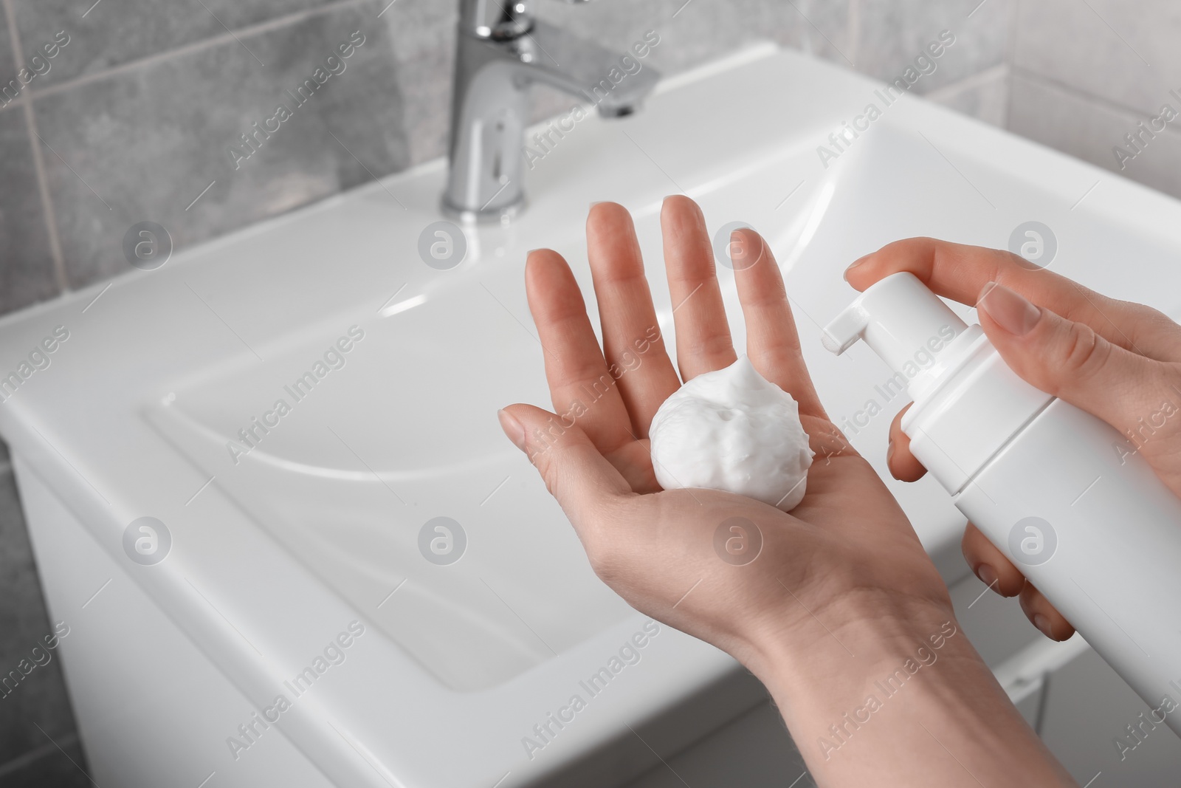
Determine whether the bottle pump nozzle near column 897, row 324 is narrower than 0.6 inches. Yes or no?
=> no
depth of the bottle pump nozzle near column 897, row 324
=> 48.5 centimetres
